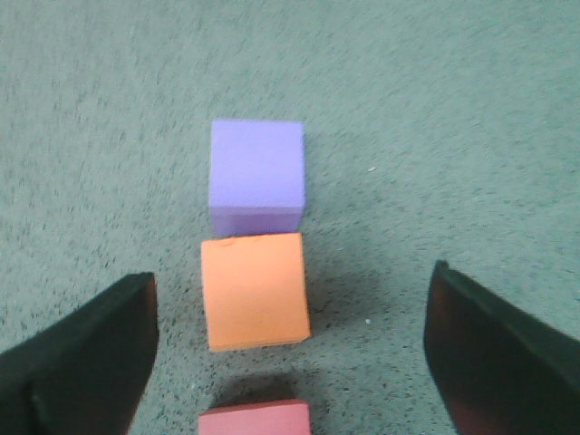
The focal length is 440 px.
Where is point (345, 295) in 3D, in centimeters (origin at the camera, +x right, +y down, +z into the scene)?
(4.0, 7.1, 32.2)

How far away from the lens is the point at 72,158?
1.121ft

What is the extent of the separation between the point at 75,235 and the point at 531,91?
39.9 centimetres

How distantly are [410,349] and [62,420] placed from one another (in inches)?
10.99

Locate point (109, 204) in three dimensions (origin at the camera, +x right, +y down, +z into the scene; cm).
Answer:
(-13.5, 0.5, 33.1)

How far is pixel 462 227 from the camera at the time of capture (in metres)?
0.35

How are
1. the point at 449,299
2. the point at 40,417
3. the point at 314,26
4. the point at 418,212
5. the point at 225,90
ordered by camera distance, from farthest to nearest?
the point at 314,26, the point at 225,90, the point at 418,212, the point at 449,299, the point at 40,417

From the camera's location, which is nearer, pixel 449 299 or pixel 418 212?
pixel 449 299

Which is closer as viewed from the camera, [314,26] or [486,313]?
[486,313]

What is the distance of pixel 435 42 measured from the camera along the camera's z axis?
41.4cm

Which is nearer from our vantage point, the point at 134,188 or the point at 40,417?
the point at 40,417

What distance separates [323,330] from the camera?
12.26 inches

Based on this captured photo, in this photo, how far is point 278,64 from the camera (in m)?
0.39

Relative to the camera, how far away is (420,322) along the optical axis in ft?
1.05

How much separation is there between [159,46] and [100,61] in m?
0.05

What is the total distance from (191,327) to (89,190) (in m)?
0.13

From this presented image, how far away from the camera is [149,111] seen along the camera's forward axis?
36.2cm

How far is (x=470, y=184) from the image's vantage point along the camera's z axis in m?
0.36

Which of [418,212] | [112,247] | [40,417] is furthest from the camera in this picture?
[418,212]

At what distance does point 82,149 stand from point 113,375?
0.975 ft

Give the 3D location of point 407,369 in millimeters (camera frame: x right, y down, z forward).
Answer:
(80, 118, 307)

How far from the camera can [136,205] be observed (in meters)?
0.33

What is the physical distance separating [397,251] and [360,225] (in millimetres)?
34
